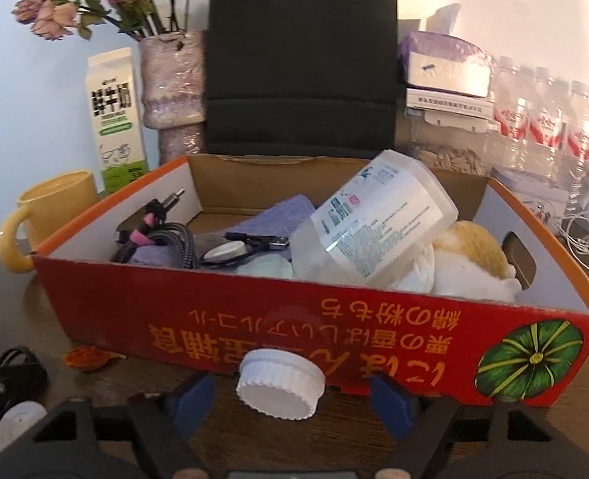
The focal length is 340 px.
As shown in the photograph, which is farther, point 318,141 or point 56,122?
point 56,122

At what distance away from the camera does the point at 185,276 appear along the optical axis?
0.145 m

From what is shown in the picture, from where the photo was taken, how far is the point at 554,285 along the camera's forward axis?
16.6 centimetres

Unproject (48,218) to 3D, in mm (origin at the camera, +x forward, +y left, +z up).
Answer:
(287, 249, 32)

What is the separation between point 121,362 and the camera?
18.7 centimetres

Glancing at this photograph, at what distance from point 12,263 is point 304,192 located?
0.312 meters

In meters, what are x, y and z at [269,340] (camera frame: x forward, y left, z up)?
(0.155, 0.012, -0.047)

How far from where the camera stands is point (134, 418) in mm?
68

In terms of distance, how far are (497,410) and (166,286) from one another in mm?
140

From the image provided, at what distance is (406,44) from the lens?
1.112 ft

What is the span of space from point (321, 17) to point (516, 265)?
354 mm

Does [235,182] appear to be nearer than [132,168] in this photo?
Yes

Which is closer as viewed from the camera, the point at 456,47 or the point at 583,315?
the point at 583,315

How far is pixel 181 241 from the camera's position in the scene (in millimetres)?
223

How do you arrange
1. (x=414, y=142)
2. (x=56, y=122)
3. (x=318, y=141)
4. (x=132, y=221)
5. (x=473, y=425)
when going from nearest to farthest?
(x=473, y=425) < (x=132, y=221) < (x=414, y=142) < (x=318, y=141) < (x=56, y=122)

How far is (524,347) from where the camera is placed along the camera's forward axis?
13.1 centimetres

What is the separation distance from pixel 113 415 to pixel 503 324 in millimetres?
151

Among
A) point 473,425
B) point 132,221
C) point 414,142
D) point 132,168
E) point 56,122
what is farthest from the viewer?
point 56,122

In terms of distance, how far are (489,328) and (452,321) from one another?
0.064 feet

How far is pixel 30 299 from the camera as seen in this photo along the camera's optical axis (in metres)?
0.252

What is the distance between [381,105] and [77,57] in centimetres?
66.6

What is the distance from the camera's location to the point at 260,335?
15.5 centimetres

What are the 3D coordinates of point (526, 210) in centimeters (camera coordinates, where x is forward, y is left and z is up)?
(22.8, -18.3, 3.1)
